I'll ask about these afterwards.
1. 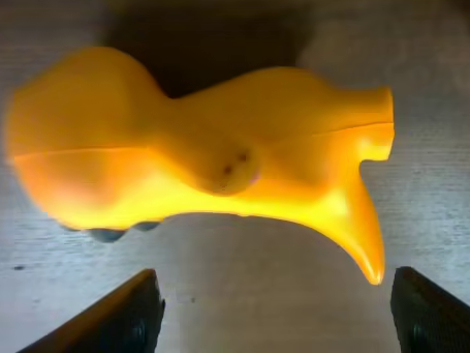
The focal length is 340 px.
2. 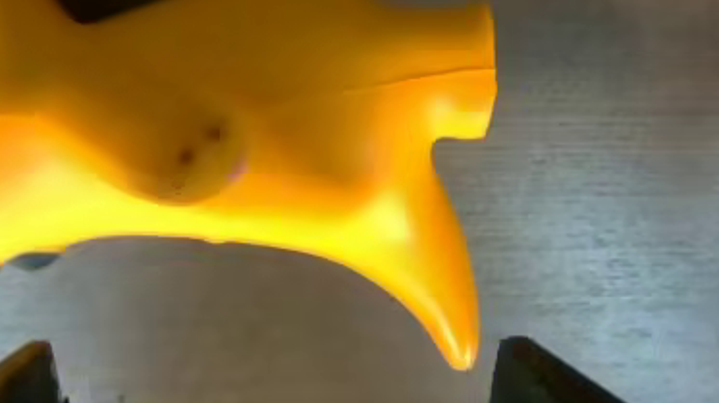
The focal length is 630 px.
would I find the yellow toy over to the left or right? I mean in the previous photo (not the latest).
left
